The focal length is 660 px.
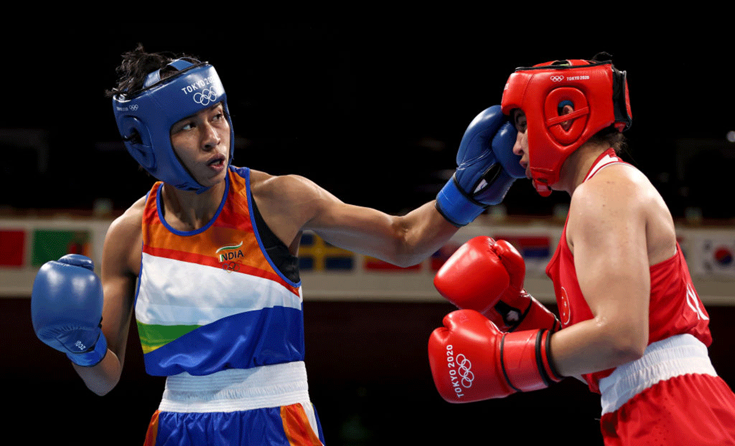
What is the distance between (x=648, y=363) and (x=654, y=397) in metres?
0.09

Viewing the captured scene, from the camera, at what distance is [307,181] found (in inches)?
90.7

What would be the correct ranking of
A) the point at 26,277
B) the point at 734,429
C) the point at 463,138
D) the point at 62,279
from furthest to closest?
the point at 26,277
the point at 463,138
the point at 62,279
the point at 734,429

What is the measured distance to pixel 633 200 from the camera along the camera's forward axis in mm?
1579

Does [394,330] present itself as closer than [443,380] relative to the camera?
No

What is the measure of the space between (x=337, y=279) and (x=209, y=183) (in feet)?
11.3

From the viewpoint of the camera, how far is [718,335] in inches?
240

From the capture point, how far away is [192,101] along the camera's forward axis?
210 centimetres

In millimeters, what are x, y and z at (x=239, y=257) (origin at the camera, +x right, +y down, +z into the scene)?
(-413, 110, 2125)

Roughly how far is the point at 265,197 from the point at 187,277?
0.37 metres

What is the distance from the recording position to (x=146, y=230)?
87.9 inches

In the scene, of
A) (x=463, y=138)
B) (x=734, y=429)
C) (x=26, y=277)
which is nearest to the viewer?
(x=734, y=429)

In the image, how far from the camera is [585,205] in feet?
5.25

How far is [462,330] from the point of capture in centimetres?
183

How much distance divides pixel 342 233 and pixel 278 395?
60 centimetres

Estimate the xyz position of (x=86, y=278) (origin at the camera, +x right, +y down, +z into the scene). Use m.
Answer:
(-0.85, 0.17, 1.99)

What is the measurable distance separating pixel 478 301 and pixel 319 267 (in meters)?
3.51

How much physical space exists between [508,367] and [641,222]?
0.49 m

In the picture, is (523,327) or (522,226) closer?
(523,327)

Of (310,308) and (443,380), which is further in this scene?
(310,308)

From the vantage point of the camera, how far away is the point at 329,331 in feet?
20.4

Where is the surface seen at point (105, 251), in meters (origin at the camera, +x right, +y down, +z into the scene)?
(-0.92, 0.10, 2.31)

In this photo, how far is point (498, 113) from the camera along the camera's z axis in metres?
2.36
